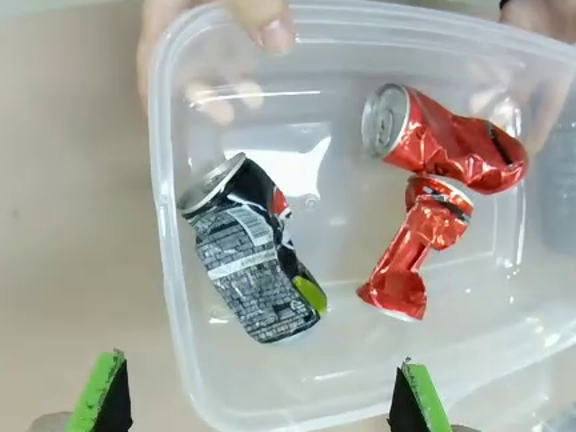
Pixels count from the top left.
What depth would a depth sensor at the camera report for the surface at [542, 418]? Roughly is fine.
~0.64 m
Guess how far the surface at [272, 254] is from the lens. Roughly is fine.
~0.28 m
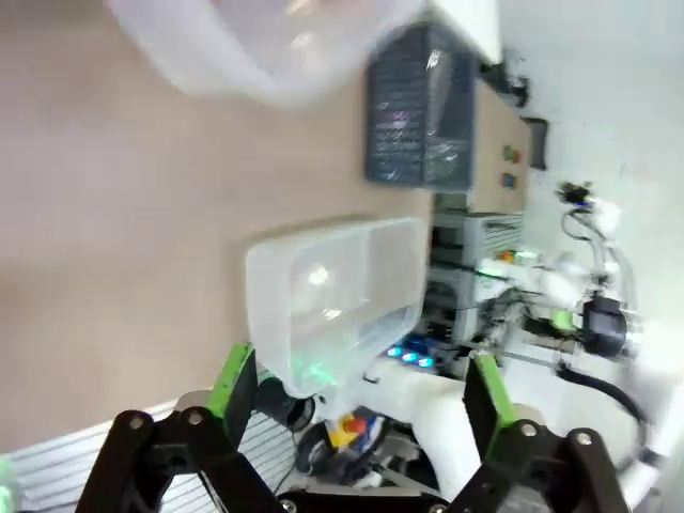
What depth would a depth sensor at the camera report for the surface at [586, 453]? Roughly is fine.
~0.08 m
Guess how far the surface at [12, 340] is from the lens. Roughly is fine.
~0.27 m
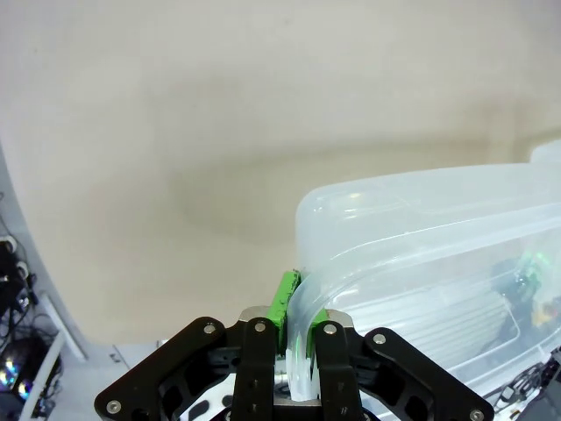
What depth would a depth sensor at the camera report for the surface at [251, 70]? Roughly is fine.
~0.27 m
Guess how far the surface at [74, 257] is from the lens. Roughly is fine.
~0.32 m
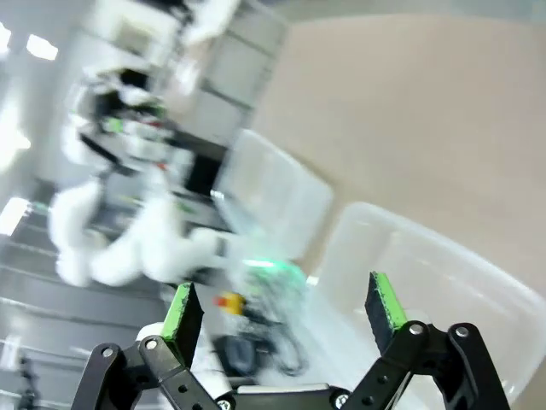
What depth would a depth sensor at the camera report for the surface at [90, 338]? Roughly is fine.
~3.28 m
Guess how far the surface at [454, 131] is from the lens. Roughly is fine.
~0.42 m
